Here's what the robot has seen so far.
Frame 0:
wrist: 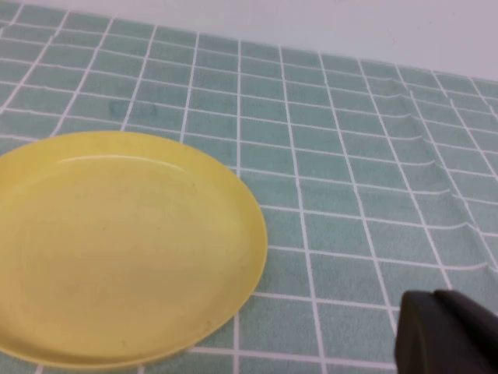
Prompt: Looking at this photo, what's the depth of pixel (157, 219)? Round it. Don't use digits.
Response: Thirty-two centimetres.

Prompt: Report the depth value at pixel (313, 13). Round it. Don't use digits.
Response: Fifty-one centimetres.

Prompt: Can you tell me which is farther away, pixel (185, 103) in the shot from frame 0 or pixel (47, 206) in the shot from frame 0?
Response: Pixel (185, 103) in the shot from frame 0.

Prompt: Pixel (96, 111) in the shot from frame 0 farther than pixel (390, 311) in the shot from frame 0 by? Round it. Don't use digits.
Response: Ten centimetres.

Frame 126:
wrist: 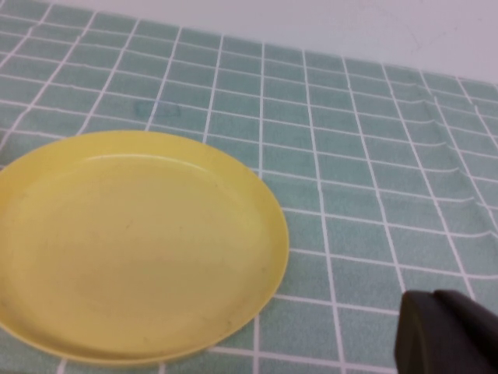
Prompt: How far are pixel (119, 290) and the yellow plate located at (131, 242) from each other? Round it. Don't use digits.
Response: Four centimetres.

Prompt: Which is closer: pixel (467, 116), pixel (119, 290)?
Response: Pixel (119, 290).

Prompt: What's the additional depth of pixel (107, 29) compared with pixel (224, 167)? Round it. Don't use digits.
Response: Fourteen centimetres.

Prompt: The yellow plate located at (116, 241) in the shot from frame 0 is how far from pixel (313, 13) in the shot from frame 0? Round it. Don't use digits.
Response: Thirty-five centimetres.

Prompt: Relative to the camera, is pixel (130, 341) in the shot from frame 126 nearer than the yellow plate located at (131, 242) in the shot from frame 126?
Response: Yes.

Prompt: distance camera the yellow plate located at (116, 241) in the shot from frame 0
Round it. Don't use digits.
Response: Thirty centimetres.

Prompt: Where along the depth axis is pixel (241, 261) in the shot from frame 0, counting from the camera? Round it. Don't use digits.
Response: Thirty centimetres.

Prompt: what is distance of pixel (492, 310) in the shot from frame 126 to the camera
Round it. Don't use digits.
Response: Thirty-one centimetres.

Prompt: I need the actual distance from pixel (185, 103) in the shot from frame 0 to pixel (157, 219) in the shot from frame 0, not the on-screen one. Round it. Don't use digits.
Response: Fifteen centimetres.

